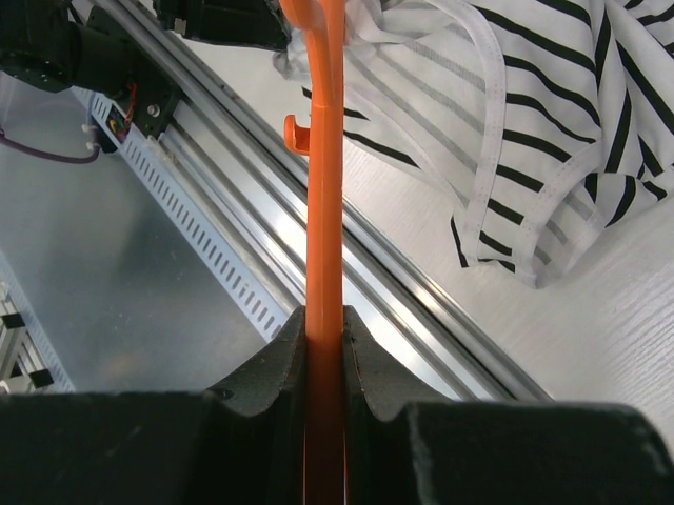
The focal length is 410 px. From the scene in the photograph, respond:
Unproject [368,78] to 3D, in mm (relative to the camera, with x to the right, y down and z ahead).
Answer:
(20, -112, 259)

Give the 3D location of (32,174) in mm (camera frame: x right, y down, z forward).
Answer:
(-476, -128, 636)

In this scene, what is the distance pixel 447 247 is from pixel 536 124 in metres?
0.10

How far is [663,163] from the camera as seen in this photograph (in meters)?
0.23

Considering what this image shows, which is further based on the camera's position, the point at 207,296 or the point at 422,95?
the point at 207,296

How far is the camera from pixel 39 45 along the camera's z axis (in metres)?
0.37

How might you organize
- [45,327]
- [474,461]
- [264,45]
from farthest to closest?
1. [45,327]
2. [264,45]
3. [474,461]

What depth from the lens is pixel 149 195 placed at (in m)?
0.48

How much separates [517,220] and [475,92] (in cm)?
7.8

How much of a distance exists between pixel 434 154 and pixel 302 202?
0.470ft

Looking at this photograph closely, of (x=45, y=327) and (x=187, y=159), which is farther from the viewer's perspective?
(x=45, y=327)

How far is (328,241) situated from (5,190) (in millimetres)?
812

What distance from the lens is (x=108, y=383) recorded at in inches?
21.57

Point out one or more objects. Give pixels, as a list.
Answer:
- hanger (323, 179)

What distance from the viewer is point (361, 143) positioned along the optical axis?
1.022 ft

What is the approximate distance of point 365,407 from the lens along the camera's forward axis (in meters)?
0.07

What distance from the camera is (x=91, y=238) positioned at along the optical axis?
552mm

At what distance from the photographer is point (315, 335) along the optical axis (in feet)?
0.36
